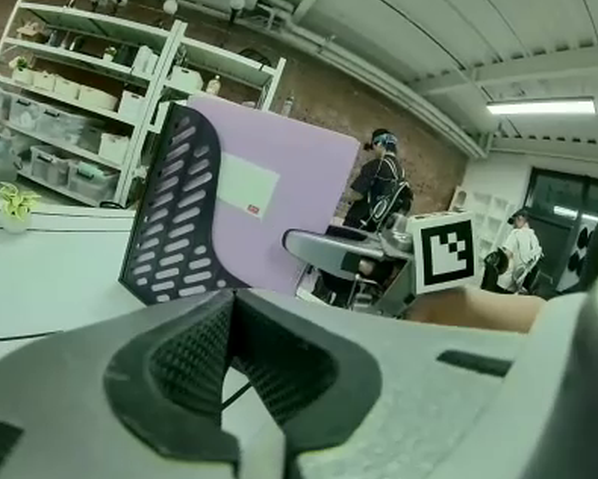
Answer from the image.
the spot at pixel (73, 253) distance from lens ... 30.1 cm.
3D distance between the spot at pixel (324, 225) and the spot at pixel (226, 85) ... 264.7 cm.
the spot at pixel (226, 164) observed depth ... 25.3 cm.
